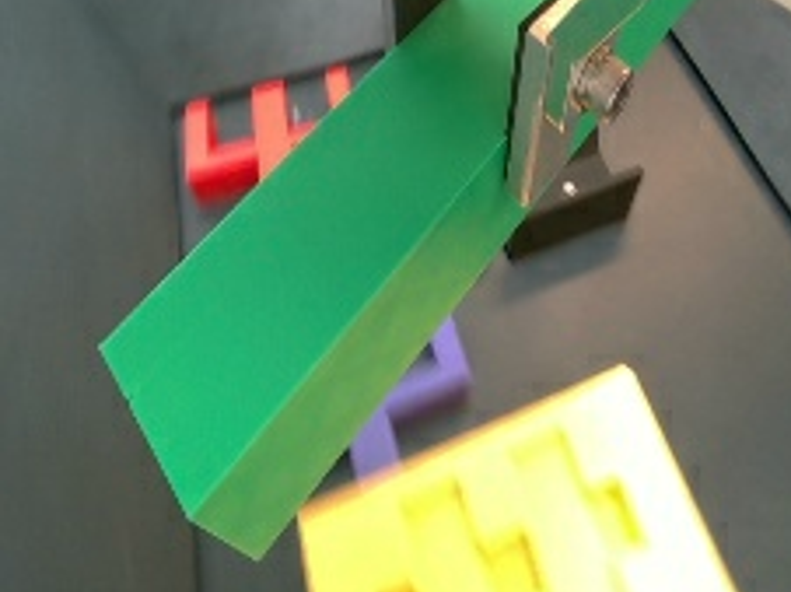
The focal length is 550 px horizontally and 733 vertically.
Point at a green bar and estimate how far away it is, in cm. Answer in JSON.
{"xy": [246, 373], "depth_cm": 11.8}
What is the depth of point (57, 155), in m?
0.421
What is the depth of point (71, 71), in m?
0.471
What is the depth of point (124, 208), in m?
0.449
